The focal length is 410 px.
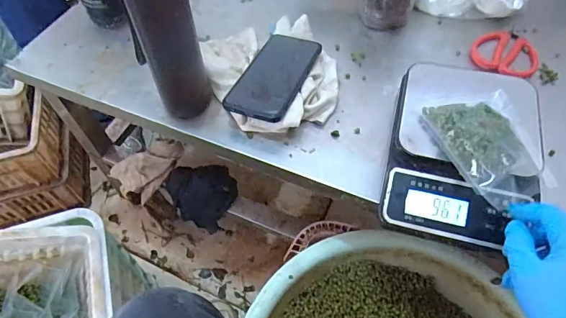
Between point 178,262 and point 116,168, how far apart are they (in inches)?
9.66

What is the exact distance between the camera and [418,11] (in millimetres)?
646

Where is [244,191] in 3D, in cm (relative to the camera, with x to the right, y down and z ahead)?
(-9.2, 7.9, 97.4)

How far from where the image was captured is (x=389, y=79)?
556 mm

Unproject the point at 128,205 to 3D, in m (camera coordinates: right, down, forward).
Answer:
(-0.365, 0.110, 0.958)

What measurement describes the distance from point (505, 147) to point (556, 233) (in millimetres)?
94

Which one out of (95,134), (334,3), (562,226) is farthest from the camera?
(95,134)

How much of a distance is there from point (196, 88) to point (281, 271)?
0.848ft

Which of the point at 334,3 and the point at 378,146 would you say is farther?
the point at 334,3

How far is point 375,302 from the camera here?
543mm

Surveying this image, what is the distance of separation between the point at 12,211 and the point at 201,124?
64.6 centimetres

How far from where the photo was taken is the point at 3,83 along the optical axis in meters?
0.86

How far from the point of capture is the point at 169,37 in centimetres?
45.7

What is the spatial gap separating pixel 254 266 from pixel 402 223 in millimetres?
512

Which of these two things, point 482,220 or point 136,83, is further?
point 136,83

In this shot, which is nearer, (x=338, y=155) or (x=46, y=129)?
(x=338, y=155)

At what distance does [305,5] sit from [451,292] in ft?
1.61

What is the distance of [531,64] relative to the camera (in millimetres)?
558

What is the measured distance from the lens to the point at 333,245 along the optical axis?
54.6 centimetres

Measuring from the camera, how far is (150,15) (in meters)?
0.43

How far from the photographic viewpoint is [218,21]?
2.114 ft

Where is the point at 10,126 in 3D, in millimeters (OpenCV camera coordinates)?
(-582, -68, 866)

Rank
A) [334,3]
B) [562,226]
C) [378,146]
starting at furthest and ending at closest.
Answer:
[334,3]
[378,146]
[562,226]
